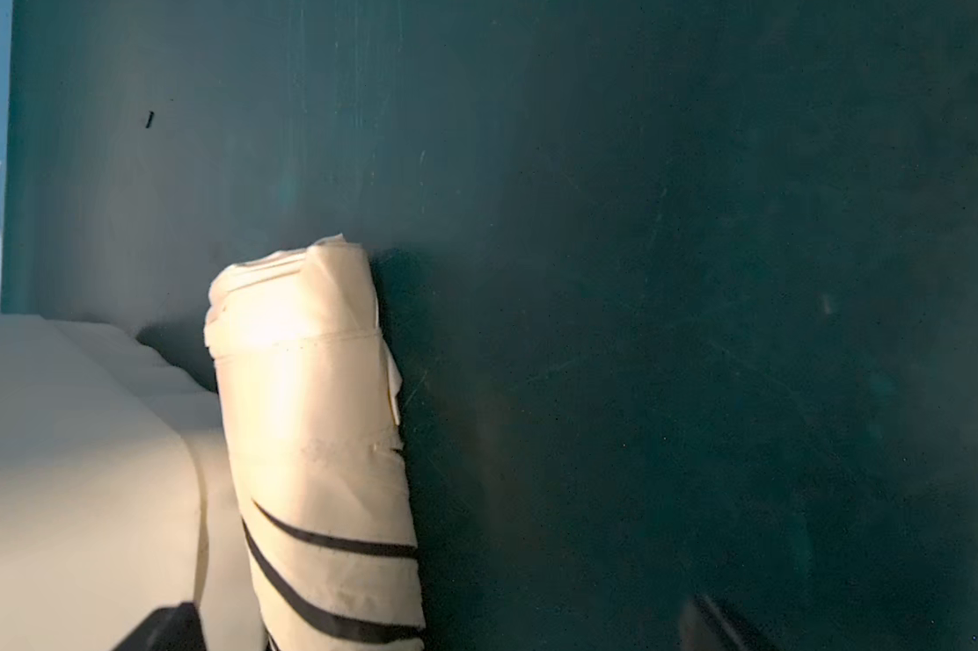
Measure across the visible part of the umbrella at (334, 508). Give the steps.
Real size ≈ 4.9 cm
Edge pixels: (245, 526), (409, 494)
Size in pixels = √((409 − 245)² + (526 − 494)²) = 167 px
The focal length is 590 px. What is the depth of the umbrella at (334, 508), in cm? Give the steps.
Depth = focal length × real size / size in pixels = 590 × 4.9 / 167 = 17.3 cm
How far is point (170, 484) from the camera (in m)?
0.177
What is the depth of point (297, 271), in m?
0.163
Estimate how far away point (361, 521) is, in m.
0.158
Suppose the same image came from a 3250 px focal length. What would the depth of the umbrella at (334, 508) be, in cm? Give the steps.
Depth = focal length × real size / size in pixels = 3250 × 4.9 / 167 = 95.4 cm
